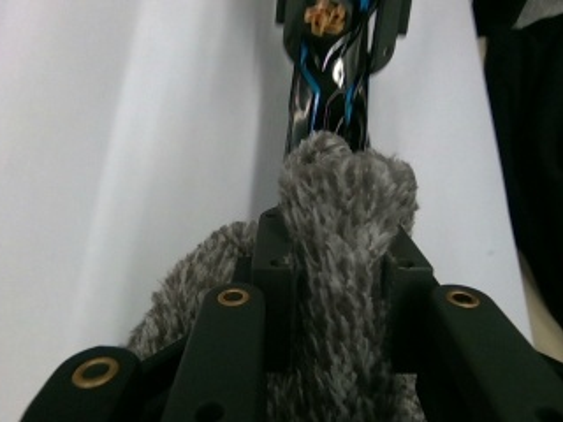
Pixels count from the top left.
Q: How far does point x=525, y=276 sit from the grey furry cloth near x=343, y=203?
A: ~26.8cm
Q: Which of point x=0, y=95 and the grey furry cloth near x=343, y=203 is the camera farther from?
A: point x=0, y=95
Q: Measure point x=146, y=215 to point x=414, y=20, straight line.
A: ~19.8cm
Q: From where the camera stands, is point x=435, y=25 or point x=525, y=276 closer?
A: point x=435, y=25
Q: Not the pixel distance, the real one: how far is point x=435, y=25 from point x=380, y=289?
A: ~21.8cm
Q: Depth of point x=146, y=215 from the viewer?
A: ~19.6cm
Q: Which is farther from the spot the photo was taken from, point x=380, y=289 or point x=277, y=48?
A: point x=277, y=48
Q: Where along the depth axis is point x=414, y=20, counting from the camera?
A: ~23.6cm
